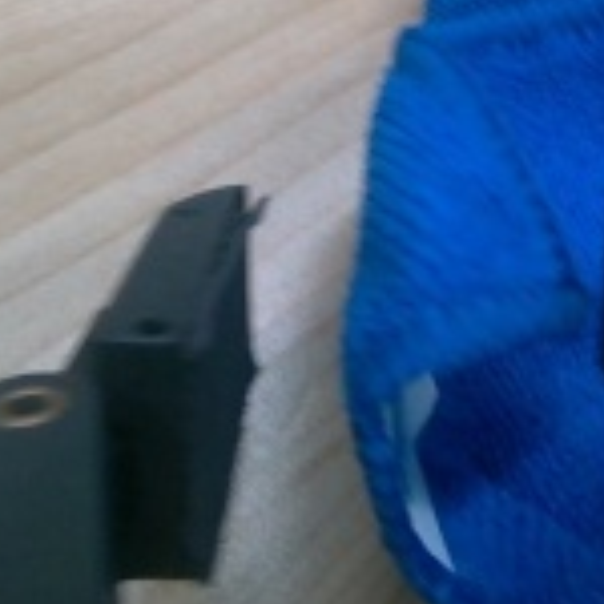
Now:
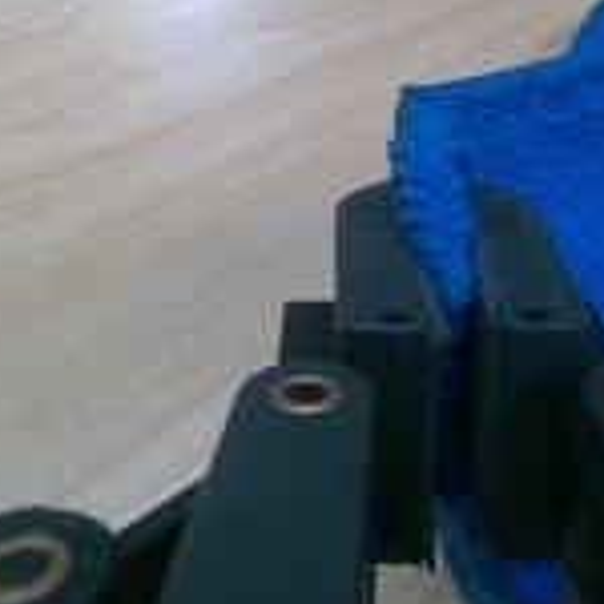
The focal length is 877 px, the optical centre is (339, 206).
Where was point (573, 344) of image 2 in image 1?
on the gripper
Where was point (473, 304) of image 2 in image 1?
on the gripper
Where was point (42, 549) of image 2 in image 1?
on the gripper
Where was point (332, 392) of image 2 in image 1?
on the gripper
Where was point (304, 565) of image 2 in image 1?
on the gripper
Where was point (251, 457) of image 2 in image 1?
on the gripper
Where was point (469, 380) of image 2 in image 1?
on the gripper
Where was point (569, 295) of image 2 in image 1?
on the gripper
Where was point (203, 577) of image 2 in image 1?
on the gripper
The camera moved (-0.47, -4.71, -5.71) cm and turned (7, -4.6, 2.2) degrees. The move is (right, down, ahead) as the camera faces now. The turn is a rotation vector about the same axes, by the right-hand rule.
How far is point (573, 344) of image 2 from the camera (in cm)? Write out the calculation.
Same point in image 1: it moves with the camera, so can't triangulate
Depth ≈ 7.5 cm
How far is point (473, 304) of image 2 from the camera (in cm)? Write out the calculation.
Same point in image 1: it moves with the camera, so can't triangulate
Depth ≈ 8.8 cm
